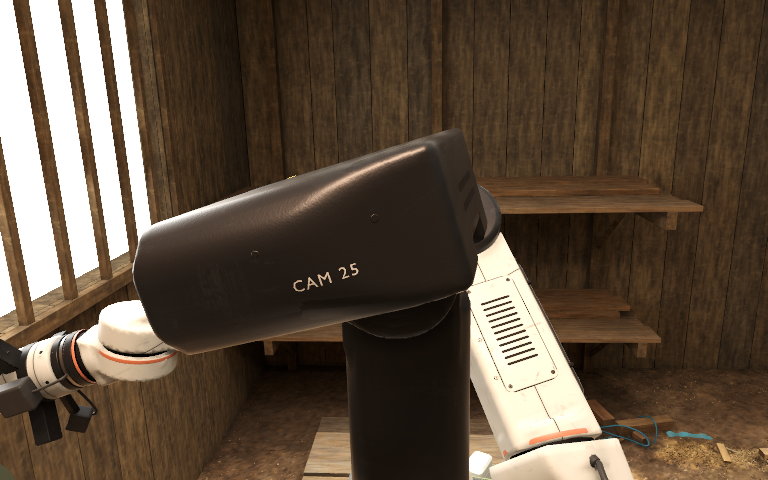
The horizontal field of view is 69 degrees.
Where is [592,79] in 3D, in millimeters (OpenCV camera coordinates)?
(1186, -913, 3163)

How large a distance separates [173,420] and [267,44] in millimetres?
2057

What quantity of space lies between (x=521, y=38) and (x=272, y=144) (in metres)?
1.555

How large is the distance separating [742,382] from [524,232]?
1593mm

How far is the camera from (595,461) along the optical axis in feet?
1.677

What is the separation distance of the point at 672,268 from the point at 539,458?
331.4 cm

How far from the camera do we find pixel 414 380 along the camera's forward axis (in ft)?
0.821

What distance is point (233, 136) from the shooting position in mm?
3150

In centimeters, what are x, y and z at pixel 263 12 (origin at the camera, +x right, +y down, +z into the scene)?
(-67.7, -127.8, 312.4)

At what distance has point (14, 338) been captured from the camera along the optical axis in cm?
141.1

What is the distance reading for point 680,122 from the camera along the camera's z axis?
318.7 centimetres

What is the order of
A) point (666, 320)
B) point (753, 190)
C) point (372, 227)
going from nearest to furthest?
point (372, 227) → point (753, 190) → point (666, 320)

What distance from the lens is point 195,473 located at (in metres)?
2.594

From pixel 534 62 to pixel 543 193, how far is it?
887 mm

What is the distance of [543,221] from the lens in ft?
11.086

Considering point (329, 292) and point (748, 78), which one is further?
point (748, 78)

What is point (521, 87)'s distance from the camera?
3.197 meters

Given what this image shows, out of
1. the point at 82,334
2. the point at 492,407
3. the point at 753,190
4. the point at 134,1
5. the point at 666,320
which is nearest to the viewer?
the point at 492,407

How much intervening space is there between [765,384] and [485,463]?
2.146 meters

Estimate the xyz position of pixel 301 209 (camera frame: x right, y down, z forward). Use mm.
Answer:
(-28, -10, 189)

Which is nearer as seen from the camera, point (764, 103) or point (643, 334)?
point (643, 334)

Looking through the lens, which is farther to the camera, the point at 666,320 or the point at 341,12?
the point at 666,320

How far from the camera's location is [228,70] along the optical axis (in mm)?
3075
